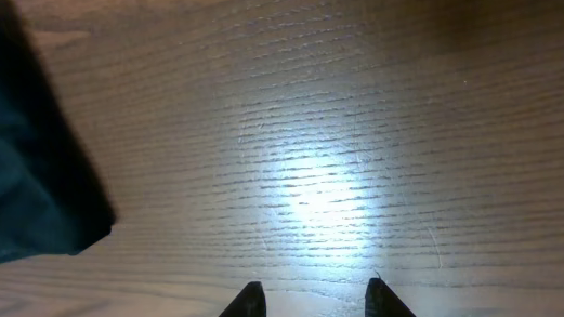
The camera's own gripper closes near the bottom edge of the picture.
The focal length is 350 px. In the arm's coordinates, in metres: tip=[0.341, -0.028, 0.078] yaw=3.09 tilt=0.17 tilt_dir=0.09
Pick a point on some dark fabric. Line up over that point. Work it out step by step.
Dark fabric: pixel (40, 212)
Spot straight below the gripper: (345, 169)
Offset right in the image: about -0.174 m
Offset up in the image: about -0.035 m
Image right, in the arm's axes = (cos(yaw), sin(yaw)) = (cos(3.09), sin(3.09)) = (-0.999, 0.052)
Image up, in the arm's axes = (-sin(yaw), cos(yaw)) = (-0.052, -0.999)
Move = offset right * image right + offset up * image up = -0.174 * (-0.999, 0.052) + (-0.035) * (-0.052, -0.999) = (0.176, 0.026) m
New position = tip + move = (0.341, -0.028) + (0.176, 0.026) = (0.517, -0.002) m
Distance to move = sqrt(0.176^2 + 0.026^2) = 0.178 m
Lined up to begin with (within 0.02 m)? 0.178 >= 0.02, so no
